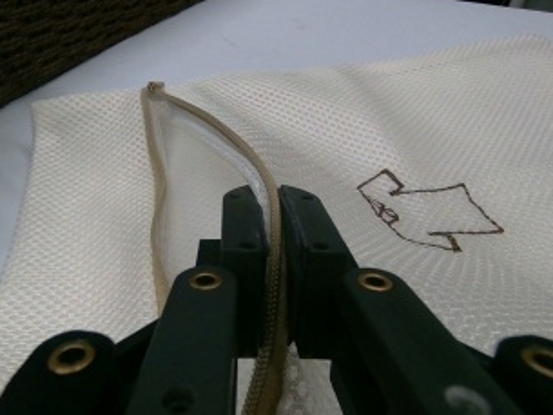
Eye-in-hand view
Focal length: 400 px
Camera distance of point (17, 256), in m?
0.180
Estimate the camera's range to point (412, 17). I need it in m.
0.380
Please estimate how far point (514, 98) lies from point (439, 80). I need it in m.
0.047
